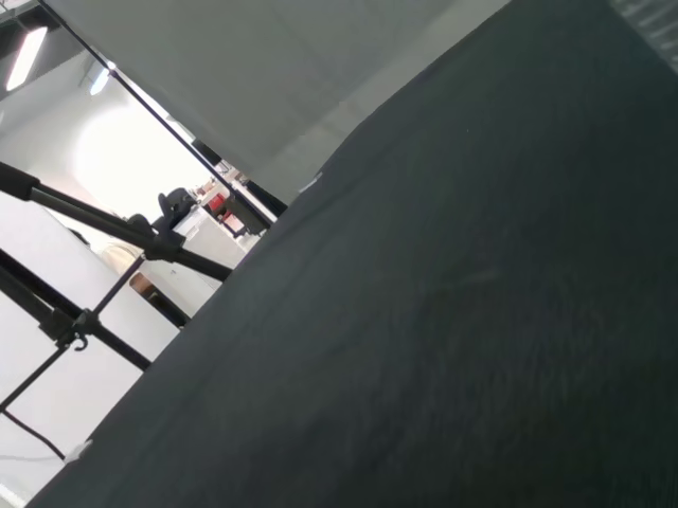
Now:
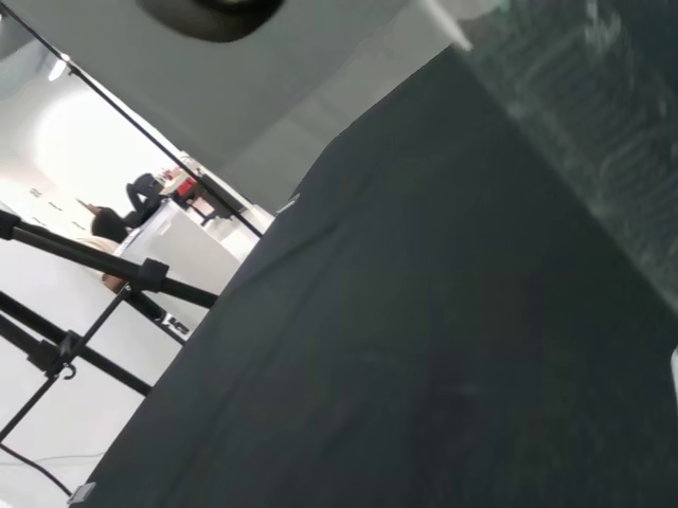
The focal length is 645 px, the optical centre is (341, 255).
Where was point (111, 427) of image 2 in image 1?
hidden
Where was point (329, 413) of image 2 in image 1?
[335, 331]
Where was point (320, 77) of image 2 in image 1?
[353, 82]
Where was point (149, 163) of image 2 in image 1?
[183, 178]
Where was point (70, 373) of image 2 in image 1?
[81, 344]
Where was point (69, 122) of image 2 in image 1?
[107, 135]
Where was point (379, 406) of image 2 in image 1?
[389, 313]
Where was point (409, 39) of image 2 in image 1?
[444, 44]
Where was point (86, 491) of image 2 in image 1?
[82, 449]
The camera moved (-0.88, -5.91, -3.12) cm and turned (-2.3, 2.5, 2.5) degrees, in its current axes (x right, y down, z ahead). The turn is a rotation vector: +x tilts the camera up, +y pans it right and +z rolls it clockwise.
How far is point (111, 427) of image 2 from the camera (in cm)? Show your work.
Same point in image 1: hidden, so can't triangulate
Depth ≈ 225.1 cm
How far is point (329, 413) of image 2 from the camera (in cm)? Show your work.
Same point in image 1: (335, 331)
Lens distortion: small
Without the rotation = (335, 331) rotated by (2.3, -2.5, -2.5) degrees = (310, 306)
Disparity in y = 306 − 413 = -107 px
Pixels from centre = 306 − 255 = 51 px
Depth = (focal length × move down − pixels from centre × move ahead) / disparity = (645 × (-5.91) − 51 × (-3.12)) / (-107) = (-3811.95 − (-159.12)) / (-107) = -3652.83 / (-107) = 34.1 cm
